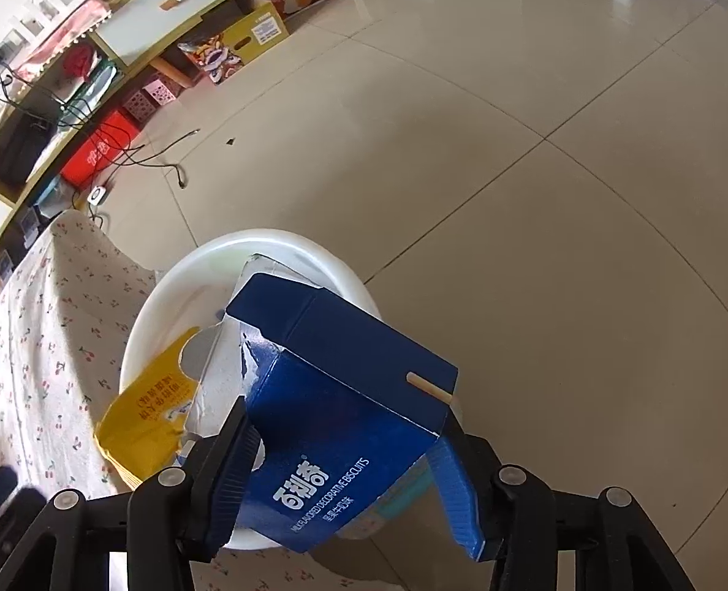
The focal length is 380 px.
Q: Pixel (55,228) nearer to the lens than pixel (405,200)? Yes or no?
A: Yes.
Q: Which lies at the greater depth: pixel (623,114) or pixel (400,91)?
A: Pixel (400,91).
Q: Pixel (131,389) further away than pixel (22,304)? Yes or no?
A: No.
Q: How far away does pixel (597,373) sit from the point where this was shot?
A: 16.2 inches.
